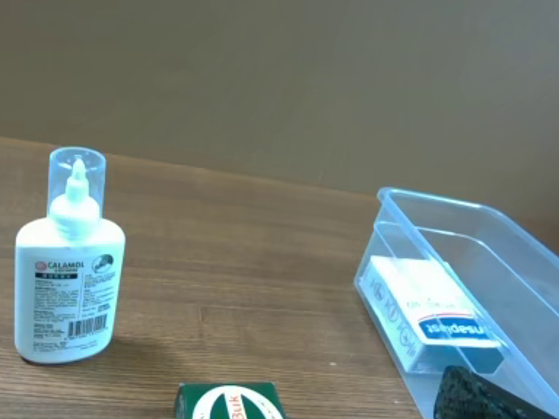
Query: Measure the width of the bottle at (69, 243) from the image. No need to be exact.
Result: I'd estimate 0.06 m.
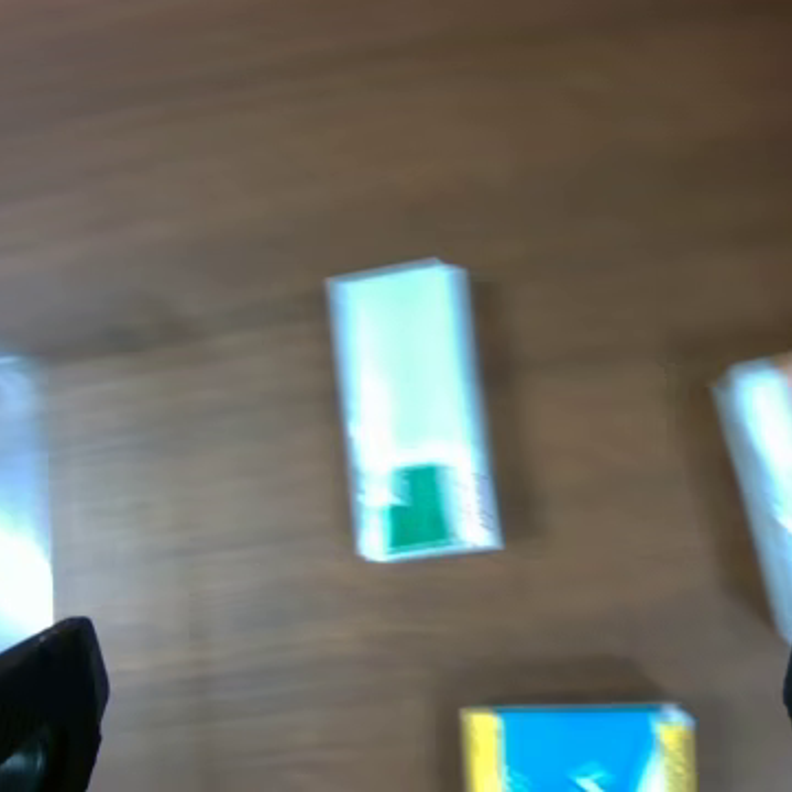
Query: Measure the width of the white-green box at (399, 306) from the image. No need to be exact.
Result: I'd estimate 0.06 m.
